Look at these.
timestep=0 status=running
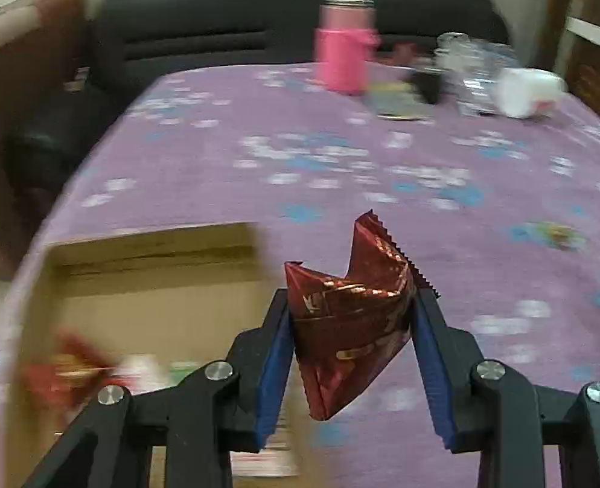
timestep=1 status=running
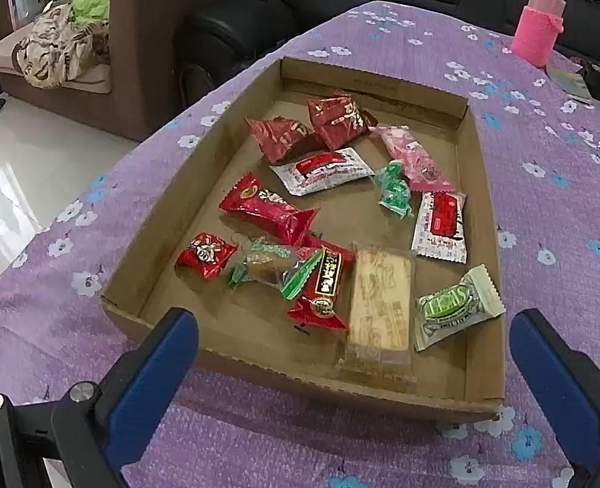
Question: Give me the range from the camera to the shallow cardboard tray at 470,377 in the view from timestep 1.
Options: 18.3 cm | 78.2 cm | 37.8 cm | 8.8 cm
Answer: 18.3 cm

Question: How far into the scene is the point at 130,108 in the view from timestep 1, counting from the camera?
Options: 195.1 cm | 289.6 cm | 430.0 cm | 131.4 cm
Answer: 131.4 cm

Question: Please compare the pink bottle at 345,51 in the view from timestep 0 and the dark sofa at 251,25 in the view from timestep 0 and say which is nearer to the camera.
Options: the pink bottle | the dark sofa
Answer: the pink bottle

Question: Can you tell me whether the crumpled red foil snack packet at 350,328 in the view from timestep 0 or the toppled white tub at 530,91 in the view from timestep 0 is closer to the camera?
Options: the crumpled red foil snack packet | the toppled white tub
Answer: the crumpled red foil snack packet

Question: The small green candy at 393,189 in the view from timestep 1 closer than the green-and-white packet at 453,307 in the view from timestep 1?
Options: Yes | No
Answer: No

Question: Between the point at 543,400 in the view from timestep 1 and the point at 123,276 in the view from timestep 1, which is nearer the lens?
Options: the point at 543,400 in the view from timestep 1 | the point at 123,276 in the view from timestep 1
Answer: the point at 543,400 in the view from timestep 1

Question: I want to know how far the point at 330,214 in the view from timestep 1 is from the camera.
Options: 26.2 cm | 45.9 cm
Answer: 26.2 cm

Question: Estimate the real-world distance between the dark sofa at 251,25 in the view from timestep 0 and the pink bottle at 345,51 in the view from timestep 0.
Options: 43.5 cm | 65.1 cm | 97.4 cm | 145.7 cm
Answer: 97.4 cm

